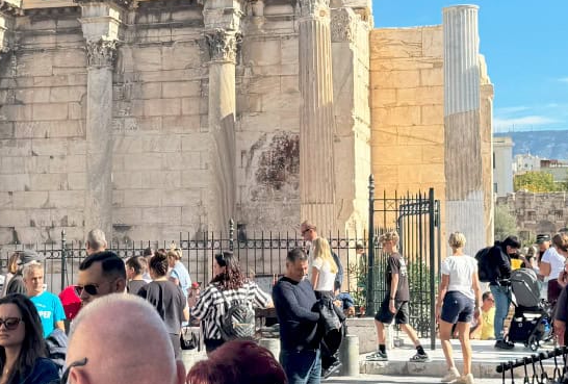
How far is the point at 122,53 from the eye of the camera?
2019cm

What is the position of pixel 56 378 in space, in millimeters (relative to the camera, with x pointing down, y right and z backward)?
(783, -957, -4114)

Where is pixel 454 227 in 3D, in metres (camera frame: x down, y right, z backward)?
(0.65, 3.13, -17.75)

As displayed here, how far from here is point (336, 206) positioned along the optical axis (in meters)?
18.5

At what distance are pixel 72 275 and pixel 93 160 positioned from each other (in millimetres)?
2332

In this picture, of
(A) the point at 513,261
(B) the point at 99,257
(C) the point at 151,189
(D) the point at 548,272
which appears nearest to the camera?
(B) the point at 99,257

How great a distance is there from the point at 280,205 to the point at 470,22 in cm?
510

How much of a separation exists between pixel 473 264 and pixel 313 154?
8.26 metres

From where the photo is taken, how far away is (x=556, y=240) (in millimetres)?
10807

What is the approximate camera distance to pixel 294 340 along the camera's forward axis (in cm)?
645

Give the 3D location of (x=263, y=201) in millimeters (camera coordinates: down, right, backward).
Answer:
(185, -402, -19240)

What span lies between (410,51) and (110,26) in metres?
6.20

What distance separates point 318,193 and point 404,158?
2977mm

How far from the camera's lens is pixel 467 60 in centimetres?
1784

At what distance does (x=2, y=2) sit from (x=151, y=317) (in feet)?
62.9

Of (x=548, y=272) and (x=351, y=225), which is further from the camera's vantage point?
(x=351, y=225)

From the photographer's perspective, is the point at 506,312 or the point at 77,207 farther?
the point at 77,207

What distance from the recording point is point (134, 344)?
1937mm

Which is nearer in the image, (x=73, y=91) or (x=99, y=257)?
(x=99, y=257)

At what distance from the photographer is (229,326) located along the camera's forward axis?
275 inches

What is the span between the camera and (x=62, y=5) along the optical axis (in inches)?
798

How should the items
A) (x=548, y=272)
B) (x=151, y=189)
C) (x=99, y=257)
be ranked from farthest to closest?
(x=151, y=189) > (x=548, y=272) > (x=99, y=257)

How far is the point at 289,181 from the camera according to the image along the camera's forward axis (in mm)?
19127
